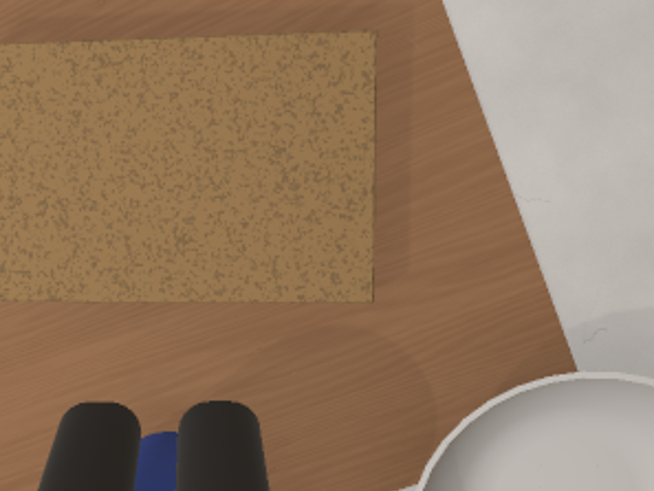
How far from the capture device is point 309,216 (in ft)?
1.213

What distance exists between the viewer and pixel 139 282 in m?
0.374

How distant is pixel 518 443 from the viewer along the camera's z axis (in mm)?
411

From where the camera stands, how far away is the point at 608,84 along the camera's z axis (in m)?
0.385

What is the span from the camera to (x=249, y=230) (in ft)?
1.215

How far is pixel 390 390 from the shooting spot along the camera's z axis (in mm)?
409

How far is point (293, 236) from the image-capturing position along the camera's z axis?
37.1cm

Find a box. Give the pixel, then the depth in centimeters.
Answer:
(183, 168), 36.4 centimeters
